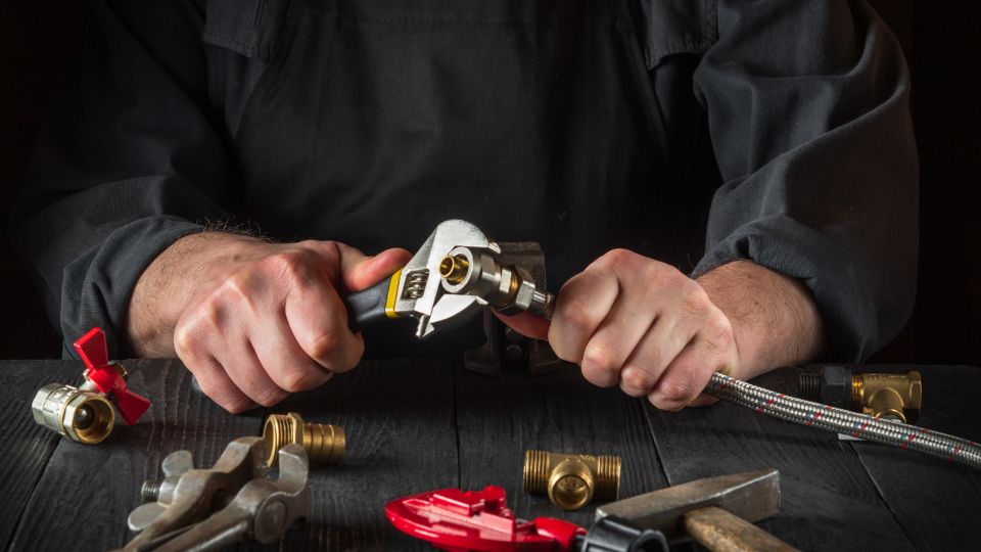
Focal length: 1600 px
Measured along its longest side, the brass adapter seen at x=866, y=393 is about 0.077 metres.
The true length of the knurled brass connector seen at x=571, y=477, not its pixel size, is 0.054 metres.
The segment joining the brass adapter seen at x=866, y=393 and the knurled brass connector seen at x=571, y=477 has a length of 0.223 metres.
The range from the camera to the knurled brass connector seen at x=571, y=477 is 0.890 metres.
